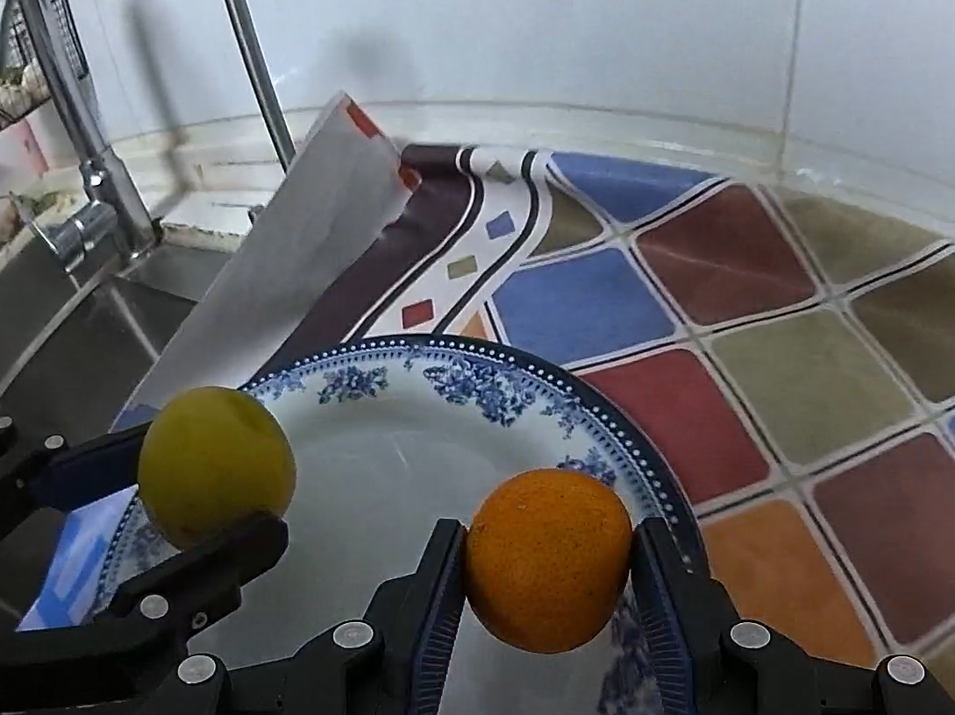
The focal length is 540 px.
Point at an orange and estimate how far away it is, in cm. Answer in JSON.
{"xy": [549, 537], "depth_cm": 10.6}
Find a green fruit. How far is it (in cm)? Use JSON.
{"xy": [217, 458], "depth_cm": 12.4}
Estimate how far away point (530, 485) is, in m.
0.115
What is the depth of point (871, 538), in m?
0.154
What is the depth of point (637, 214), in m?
0.248
